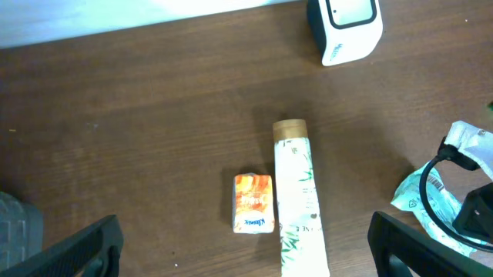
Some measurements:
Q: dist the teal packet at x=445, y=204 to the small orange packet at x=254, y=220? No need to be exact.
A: It's about 10in.
